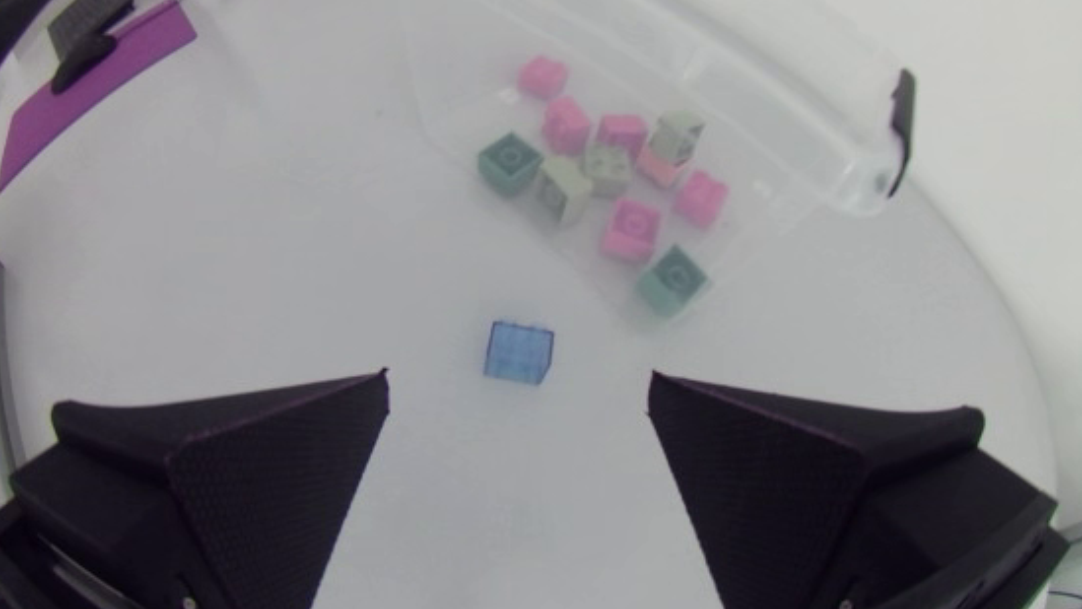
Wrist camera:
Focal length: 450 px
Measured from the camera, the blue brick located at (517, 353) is 21.6 centimeters away.
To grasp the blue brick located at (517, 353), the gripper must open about 3.1 centimeters.
